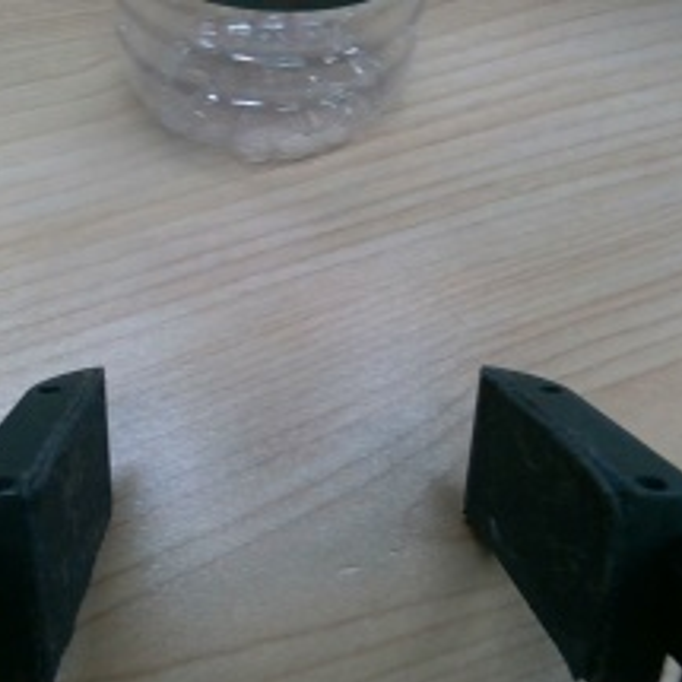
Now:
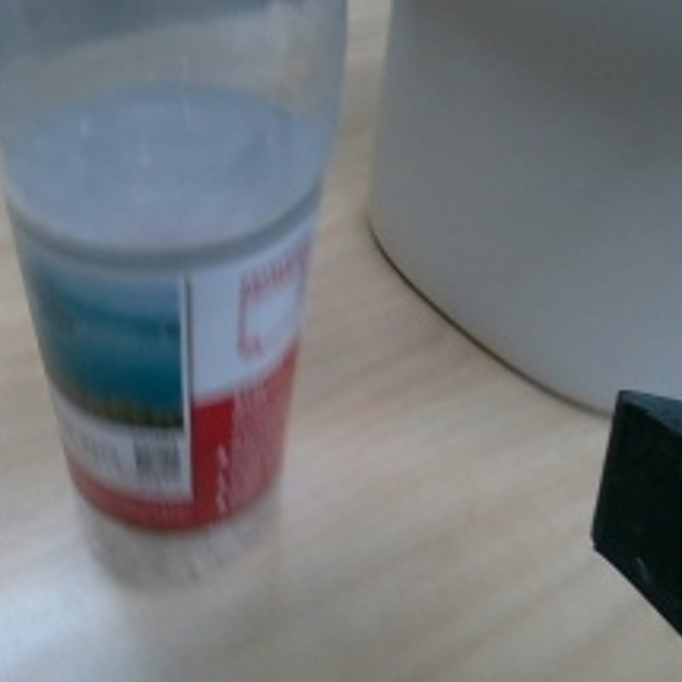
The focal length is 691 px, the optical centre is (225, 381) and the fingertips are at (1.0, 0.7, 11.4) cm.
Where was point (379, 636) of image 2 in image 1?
[540, 248]
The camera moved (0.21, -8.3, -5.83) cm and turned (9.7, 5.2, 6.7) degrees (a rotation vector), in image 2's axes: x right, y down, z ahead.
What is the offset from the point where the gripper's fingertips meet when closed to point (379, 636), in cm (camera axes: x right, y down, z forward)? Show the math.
Match in image 1: (540, 248)
Lens distortion: small
With the camera's turn undone = (540, 248) rotated by (-9.7, -5.2, -6.7) degrees = (452, 339)
Shift in y = 339 − 636 = -297 px
Pixels from centre = 339 − 381 = -42 px
Depth = (focal length × move down − pixels from centre × move ahead) ÷ shift = (691 × (-8.3) − (-42) × (-5.83)) ÷ (-297) = (-5735.3 − 244.86) ÷ (-297) = -5980.16 ÷ (-297) = 20.1 cm
Right of the camera = (x − centre x) × depth ÷ focal length = (379 − 225) × 20.1 ÷ 691 = 4.5 cm
Down from the camera = (y − centre y) × depth ÷ focal length = (636 − 381) × 20.1 ÷ 691 = 7.4 cm
Offset = (right, down, depth) − fingertips = (4.5, 7.4, 20.1) − (1.0, 0.7, 11.4) = (3.5, 6.7, 8.7) cm
Between the fingers? no
